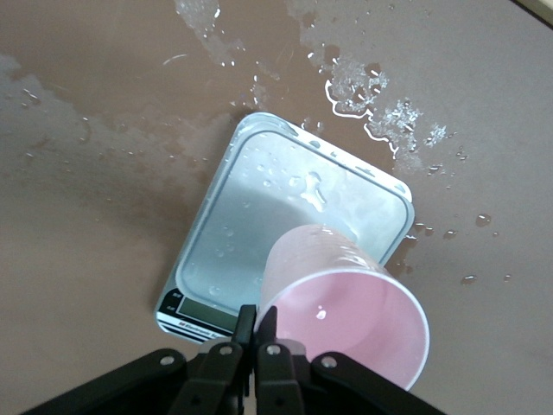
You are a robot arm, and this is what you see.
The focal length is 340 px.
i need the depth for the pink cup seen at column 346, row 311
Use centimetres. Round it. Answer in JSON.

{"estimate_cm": 21}

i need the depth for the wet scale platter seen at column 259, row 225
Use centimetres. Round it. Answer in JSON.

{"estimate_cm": 24}

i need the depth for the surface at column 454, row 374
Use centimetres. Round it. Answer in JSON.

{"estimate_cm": 35}

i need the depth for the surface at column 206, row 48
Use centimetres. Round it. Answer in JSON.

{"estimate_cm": 23}

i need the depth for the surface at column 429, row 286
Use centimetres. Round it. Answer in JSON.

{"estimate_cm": 31}

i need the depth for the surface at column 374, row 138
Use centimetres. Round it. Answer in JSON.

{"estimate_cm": 26}

